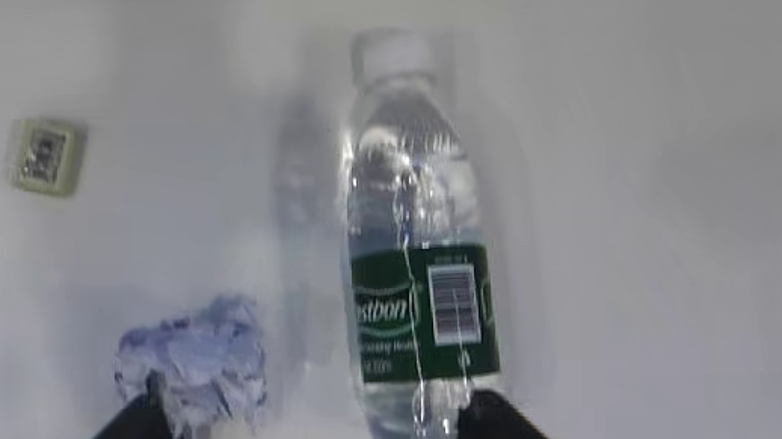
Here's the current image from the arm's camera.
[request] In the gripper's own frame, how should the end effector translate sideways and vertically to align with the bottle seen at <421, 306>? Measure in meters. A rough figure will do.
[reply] It's 0.05 m to the right and 0.07 m down in the gripper's frame.
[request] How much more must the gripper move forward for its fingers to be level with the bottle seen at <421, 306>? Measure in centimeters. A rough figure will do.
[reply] It's 16 cm.
